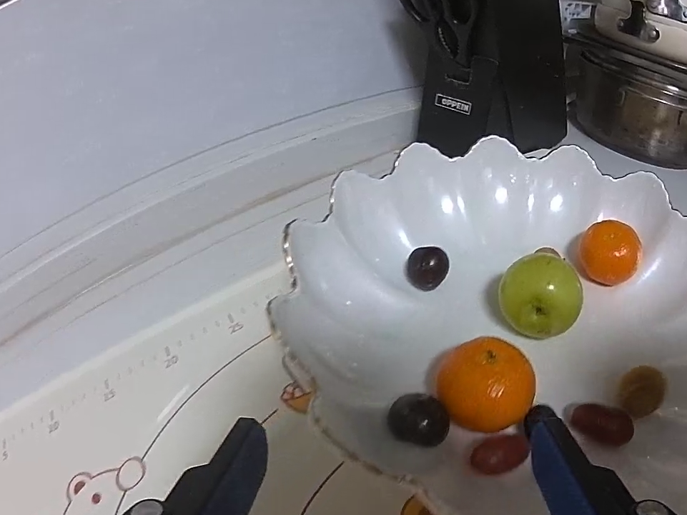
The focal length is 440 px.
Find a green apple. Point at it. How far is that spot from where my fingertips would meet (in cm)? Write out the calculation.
Where the fingertips would meet: pixel (398, 423), depth ≈ 13.1 cm
Green apple: pixel (540, 286), depth ≈ 22.7 cm
Ahead = object depth - fingertip depth = 22.7 - 13.1 = 9.6 cm
Right of the fingertips ≈ 7.6 cm
Down from the fingertips ≈ -4.7 cm
Total distance = √(ahead² + right² + down²) = √(9.6² + 7.6² + (-4.7)²) = 13.1 cm
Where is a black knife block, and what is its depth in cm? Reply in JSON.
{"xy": [512, 93], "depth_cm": 35.7}
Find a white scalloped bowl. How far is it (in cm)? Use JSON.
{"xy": [366, 338], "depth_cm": 24.4}
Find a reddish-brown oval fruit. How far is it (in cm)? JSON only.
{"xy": [608, 425], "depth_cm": 19.3}
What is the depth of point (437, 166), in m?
0.30
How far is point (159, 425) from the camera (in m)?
0.22
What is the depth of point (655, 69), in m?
0.38
